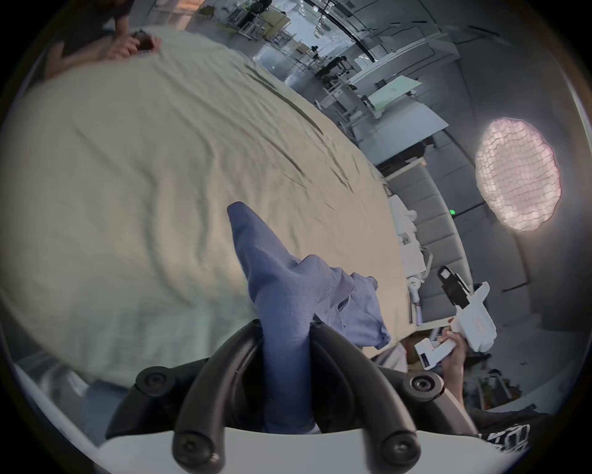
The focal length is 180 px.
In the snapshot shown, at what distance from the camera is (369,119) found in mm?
3296

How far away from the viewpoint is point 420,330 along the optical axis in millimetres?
778

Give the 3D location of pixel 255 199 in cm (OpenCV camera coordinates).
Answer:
(-6.9, -6.5, 28.4)

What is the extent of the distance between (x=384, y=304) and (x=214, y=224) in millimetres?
521

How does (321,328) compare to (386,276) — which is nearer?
(321,328)

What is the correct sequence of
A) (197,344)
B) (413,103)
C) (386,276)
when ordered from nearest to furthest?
(197,344), (386,276), (413,103)

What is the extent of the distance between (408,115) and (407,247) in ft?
10.944

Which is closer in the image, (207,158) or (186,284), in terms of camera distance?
(186,284)

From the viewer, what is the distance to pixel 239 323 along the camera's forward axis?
0.631 ft

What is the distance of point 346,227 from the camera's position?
1.550 ft

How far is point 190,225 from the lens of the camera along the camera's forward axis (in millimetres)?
195

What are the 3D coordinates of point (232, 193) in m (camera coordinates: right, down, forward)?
(-0.099, -0.069, 0.255)

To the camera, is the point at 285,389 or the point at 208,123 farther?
the point at 208,123

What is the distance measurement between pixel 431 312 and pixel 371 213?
0.734 m

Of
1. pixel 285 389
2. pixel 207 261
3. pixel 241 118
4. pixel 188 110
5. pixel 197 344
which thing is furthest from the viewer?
pixel 241 118

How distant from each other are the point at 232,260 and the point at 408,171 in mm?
1473

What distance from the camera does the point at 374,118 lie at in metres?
2.907

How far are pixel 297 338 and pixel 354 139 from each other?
166.11 inches

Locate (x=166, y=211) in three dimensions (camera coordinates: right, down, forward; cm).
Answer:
(-16.1, -3.2, 17.7)

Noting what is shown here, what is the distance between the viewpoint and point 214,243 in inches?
8.26

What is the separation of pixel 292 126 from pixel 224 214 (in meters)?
0.424

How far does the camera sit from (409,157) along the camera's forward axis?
11.236 ft

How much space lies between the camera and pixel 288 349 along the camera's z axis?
72mm
